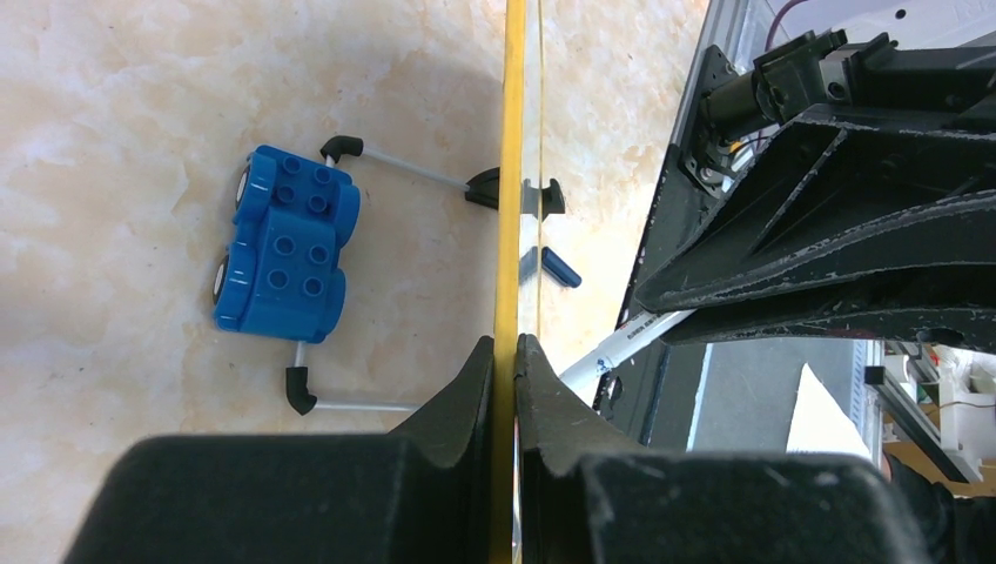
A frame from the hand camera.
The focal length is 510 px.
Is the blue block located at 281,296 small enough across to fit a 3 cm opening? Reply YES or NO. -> NO
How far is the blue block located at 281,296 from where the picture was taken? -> 23.1 cm
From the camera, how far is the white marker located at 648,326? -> 17.1 cm
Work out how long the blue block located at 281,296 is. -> 9.1 cm
